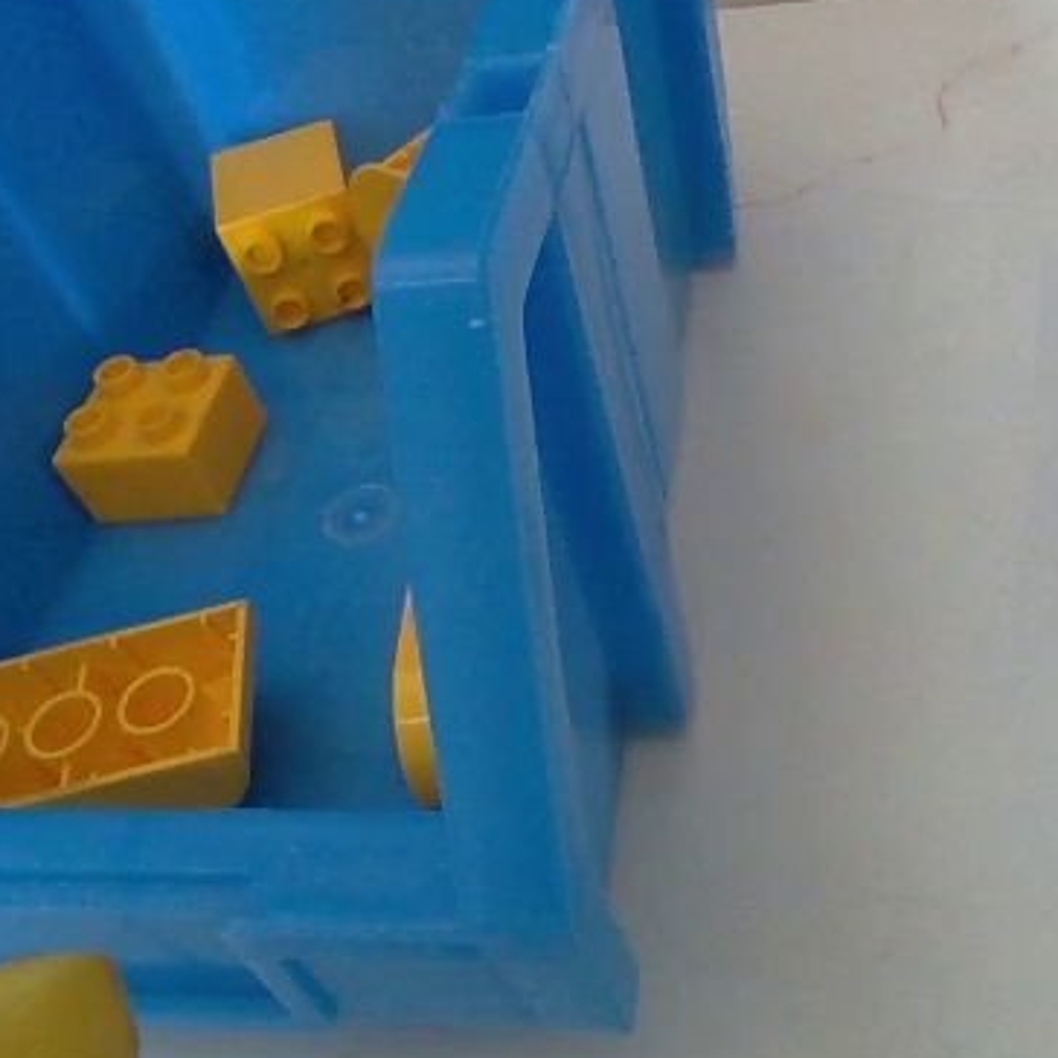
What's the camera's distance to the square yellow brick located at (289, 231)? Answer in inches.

Relative to the camera, the square yellow brick located at (289, 231) sits at a depth of 10.6 inches.

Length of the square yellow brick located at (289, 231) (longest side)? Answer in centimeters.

Measured along its longest side, the square yellow brick located at (289, 231) is about 4.7 centimeters.

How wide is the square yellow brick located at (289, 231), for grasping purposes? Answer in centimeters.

The square yellow brick located at (289, 231) is approximately 3.1 centimeters in width.

